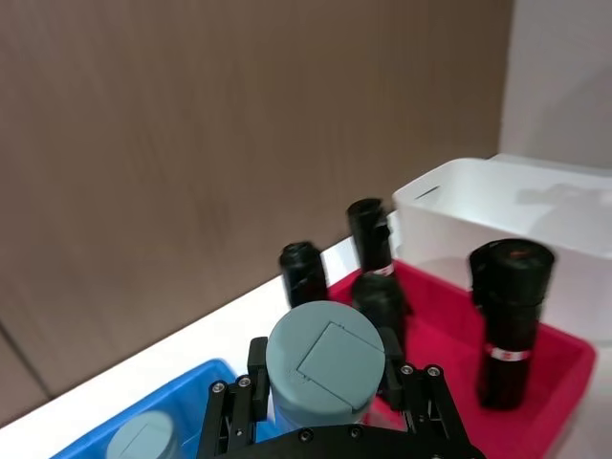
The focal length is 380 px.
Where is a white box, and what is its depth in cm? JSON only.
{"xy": [470, 203], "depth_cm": 63.3}
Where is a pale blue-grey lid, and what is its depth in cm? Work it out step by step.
Pixel: (326, 351)
Edges: (267, 363), (383, 363)
Apparent span = 383 - 267 = 116 px
True span: about 4.9 cm
Distance from the camera = focal length * true span / apparent span = 380 * 4.9 / 116 = 16.1 cm
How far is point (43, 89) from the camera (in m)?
0.349
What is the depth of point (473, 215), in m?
0.636
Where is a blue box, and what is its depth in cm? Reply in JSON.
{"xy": [182, 399], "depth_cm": 34.1}
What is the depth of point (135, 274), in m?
0.456
